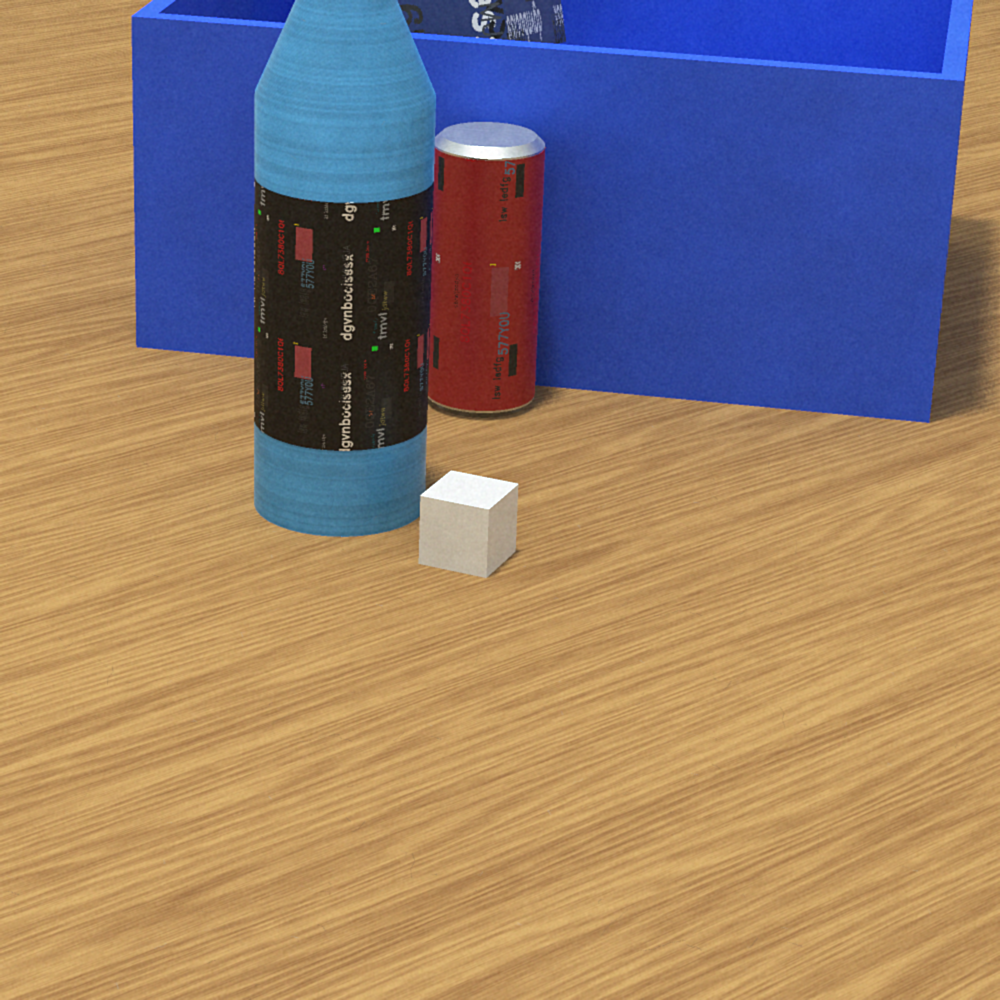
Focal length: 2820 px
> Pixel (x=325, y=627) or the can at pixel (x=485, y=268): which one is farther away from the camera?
can at pixel (x=485, y=268)
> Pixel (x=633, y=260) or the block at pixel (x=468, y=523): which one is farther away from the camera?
pixel (x=633, y=260)
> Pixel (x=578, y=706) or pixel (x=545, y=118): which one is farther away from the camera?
pixel (x=545, y=118)
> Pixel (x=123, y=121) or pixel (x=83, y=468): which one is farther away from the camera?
pixel (x=123, y=121)
